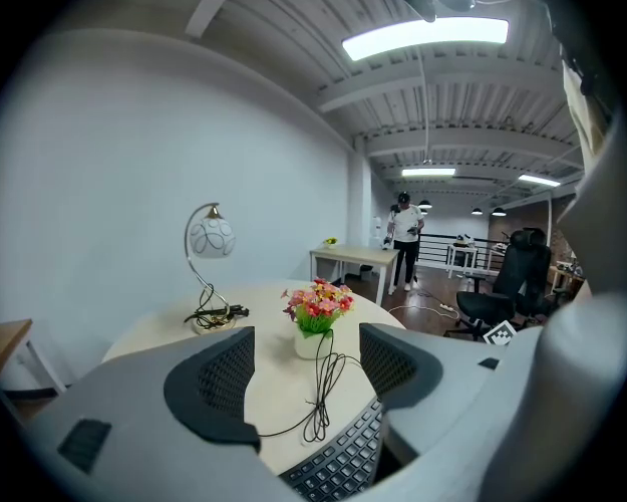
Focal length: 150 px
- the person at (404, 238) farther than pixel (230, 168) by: 132 cm
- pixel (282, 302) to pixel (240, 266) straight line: 82 cm
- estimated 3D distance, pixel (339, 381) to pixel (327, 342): 10 cm
